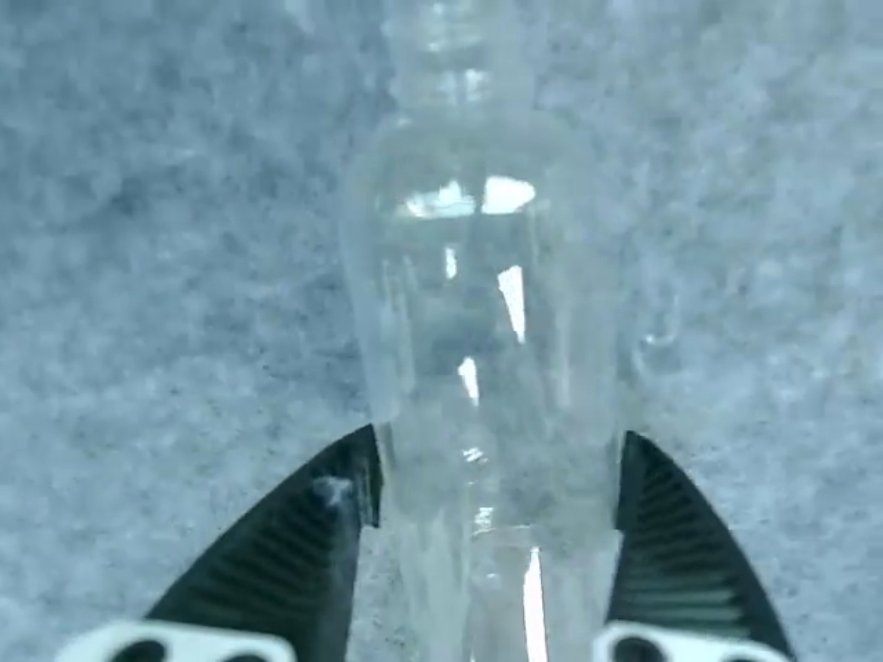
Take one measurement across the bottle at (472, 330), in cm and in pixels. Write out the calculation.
Actual span ~ 5.1 cm
Opposite edges: (358, 331), (616, 329)
Span in the image = sqrt((616 - 358)**2 + (331 - 329)**2) = 258 px
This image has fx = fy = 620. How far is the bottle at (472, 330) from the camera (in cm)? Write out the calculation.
Distance = focal length * actual span / span in the image = 620 * 5.1 / 258 = 12.3 cm
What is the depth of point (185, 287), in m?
0.122
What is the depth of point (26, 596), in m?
0.158
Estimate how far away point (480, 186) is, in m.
0.111
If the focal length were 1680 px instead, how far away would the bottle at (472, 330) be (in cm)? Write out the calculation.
Distance = focal length * actual span / span in the image = 1680 * 5.1 / 258 = 33.2 cm
